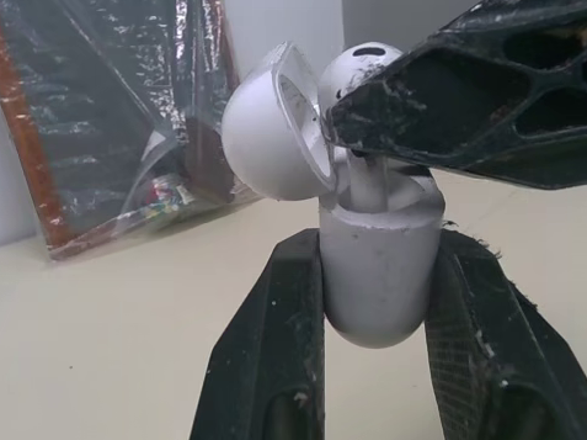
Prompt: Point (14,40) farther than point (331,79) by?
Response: 36.4 cm

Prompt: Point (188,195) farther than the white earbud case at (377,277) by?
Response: 44.1 cm

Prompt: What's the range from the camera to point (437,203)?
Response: 7.4 cm

